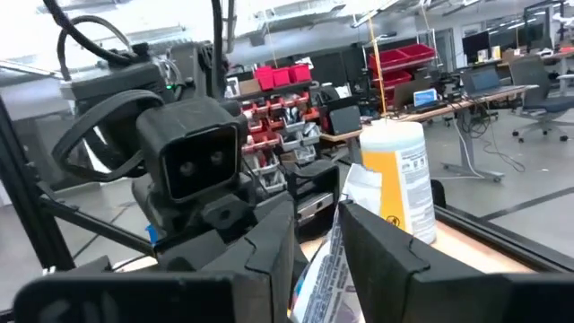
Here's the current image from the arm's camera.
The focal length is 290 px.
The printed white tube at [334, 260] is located 1.8 centimeters from the end effector's fingertips.
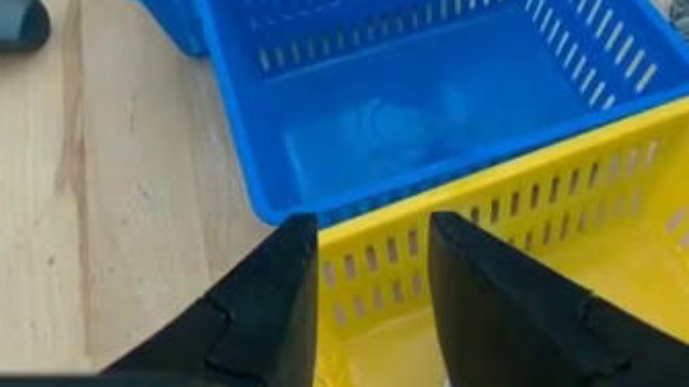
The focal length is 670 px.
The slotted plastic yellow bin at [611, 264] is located 16.3 centimeters from the end effector's fingertips.
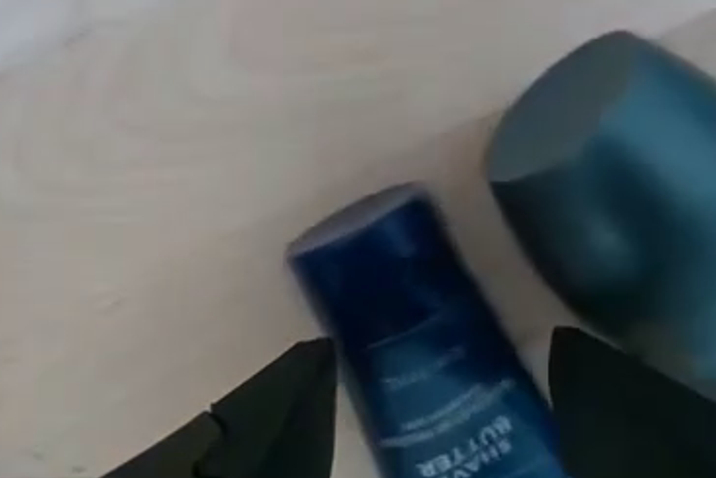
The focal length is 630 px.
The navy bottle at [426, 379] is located 0.6 centimeters from the end effector's fingertips.
